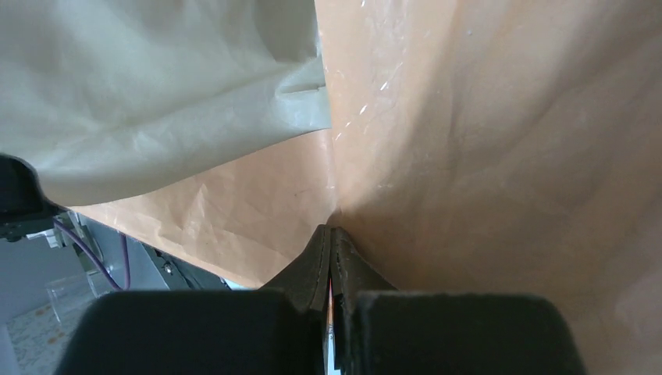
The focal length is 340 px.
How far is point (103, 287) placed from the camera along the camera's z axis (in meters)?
0.648

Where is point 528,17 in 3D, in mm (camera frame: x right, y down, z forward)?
(44, -39, 76)

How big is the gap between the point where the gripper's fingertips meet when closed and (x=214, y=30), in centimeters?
10.8

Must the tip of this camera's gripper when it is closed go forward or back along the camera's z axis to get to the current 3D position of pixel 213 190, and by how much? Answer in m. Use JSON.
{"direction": "forward", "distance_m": 0.028}

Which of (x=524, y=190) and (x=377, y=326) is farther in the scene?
(x=524, y=190)

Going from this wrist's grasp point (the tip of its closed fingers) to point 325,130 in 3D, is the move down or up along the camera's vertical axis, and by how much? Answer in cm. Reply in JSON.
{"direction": "up", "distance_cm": 4.2}

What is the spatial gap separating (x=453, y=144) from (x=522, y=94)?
0.073 feet

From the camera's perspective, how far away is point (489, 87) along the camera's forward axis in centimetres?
8.5

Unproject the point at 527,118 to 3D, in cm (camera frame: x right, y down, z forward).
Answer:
(4.8, -1.8, 8.3)

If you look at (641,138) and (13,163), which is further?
(13,163)

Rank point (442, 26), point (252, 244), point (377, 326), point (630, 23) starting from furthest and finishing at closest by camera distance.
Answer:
point (252, 244) > point (442, 26) > point (630, 23) > point (377, 326)

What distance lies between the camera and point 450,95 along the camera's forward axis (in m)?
0.093

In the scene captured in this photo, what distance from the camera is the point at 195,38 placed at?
0.166 metres

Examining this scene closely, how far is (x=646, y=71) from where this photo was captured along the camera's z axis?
6.9 centimetres

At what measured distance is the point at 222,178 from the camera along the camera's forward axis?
174 mm

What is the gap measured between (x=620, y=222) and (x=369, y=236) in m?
0.075

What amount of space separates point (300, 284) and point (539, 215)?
0.064 meters

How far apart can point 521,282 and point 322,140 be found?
3.38 inches

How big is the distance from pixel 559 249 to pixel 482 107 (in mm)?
43

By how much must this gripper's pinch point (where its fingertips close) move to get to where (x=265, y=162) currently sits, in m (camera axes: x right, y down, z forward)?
(-0.032, -0.032, 0.012)

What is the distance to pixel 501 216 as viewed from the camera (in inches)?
3.72

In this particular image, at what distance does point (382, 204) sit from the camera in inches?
4.73

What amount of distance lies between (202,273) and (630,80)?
293 millimetres

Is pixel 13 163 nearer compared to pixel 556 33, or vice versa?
pixel 556 33

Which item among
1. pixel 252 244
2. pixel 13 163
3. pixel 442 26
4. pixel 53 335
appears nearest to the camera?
pixel 442 26

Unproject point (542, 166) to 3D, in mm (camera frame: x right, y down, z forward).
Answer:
(52, -6, 84)

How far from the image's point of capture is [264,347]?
0.100ft
